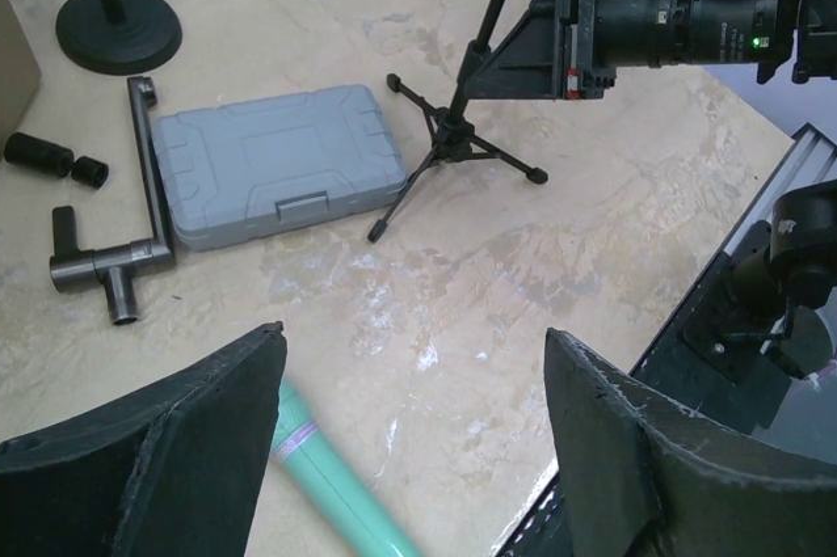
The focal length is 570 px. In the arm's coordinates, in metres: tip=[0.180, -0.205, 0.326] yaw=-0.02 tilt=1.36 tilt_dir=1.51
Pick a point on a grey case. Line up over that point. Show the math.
Grey case: pixel (276, 164)
Spot straight below the gripper: (349, 479)
Offset right in the image ≈ -0.083 m
Offset up in the image ≈ 0.240 m
Image right, in the arm's axes = (cos(yaw), sin(yaw)) = (cos(-0.02), sin(-0.02)) = (1.000, -0.020)
Image up, in the arm's axes = (-sin(yaw), cos(yaw)) = (0.020, 1.000)
Move = offset right × image right + offset up × image up = -0.083 × (1.000, -0.020) + 0.240 × (0.020, 1.000) = (-0.078, 0.242) m
New position = tip + move = (0.180, -0.205) + (-0.078, 0.242) = (0.102, 0.037) m
Distance to move = √((-0.078)² + 0.242²) = 0.254 m
Lined up to begin with (within 0.02 m)? 0.254 ≥ 0.02, so no
